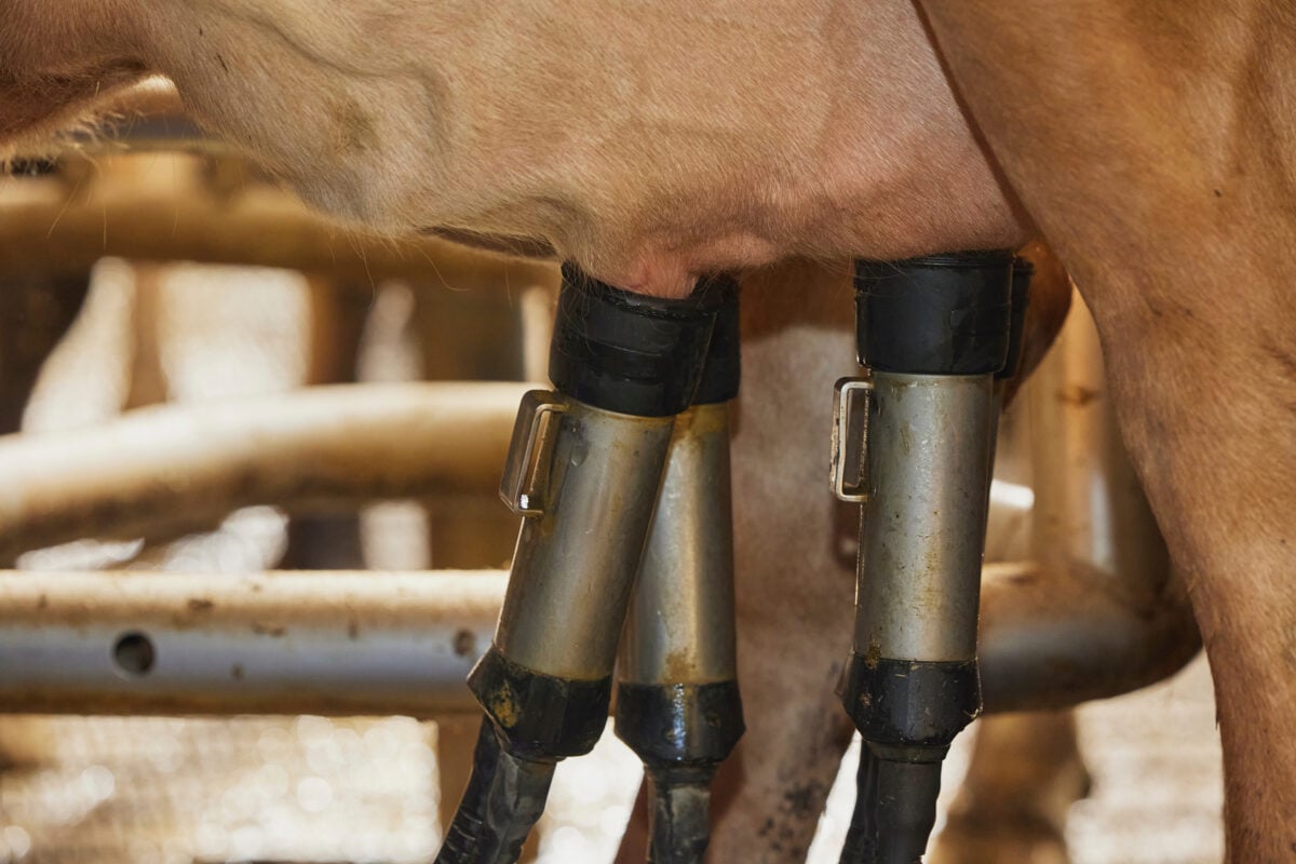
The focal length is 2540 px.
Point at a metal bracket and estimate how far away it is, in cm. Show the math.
Position in the image: (850, 440)
Opposite edges: (849, 500), (851, 378)
Size in the image = sqrt((851 - 849)**2 + (500 - 378)**2) = 122 px
Actual size ~ 4.7 cm
Depth = focal length * actual size / size in the image = 2540 * 4.7 / 122 = 97.9 cm
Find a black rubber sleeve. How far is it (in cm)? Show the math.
Position in the image: (630, 346)
Opposite edges: (552, 341), (705, 351)
Size in the image = sqrt((705 - 552)**2 + (351 - 341)**2) = 153 px
Actual size ~ 5.7 cm
Depth = focal length * actual size / size in the image = 2540 * 5.7 / 153 = 94.6 cm
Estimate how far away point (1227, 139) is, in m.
0.834
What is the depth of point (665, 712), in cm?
101.9
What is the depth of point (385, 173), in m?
0.899
